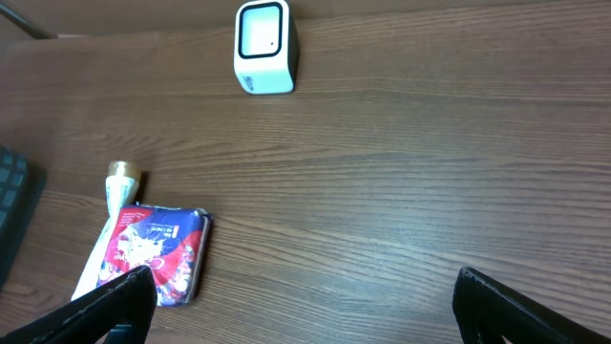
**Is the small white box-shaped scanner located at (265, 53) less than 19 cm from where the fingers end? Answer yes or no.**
No

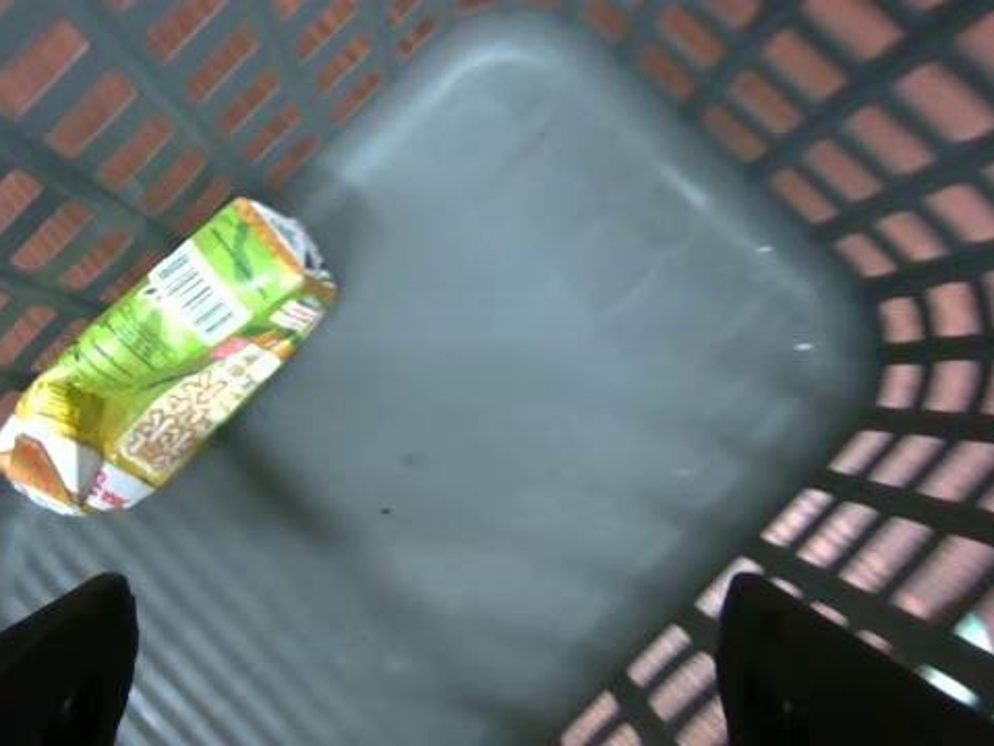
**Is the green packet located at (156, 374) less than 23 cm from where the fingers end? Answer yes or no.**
Yes

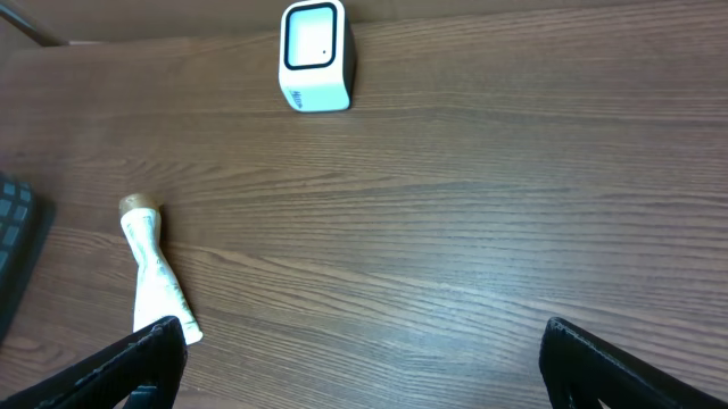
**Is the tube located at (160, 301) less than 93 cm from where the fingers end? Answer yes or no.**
Yes

